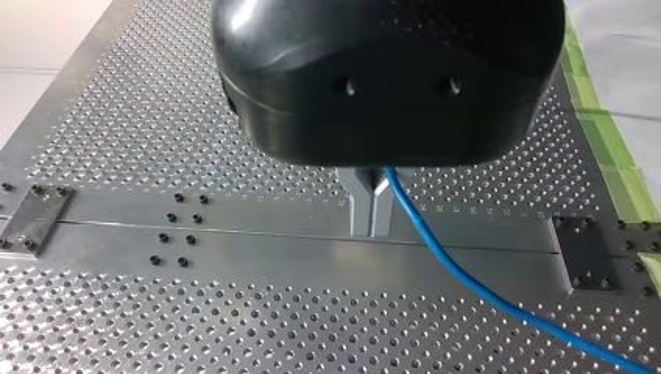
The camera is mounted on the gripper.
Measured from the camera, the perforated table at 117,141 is 64.0cm away.
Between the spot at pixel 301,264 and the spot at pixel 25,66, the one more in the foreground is the spot at pixel 301,264.
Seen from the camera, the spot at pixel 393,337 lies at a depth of 46.5cm.
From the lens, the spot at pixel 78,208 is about 56.3cm away.
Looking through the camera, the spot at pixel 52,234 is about 53.7cm away.
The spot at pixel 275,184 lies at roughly 59.4cm from the camera.
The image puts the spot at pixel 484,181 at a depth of 60.4cm.
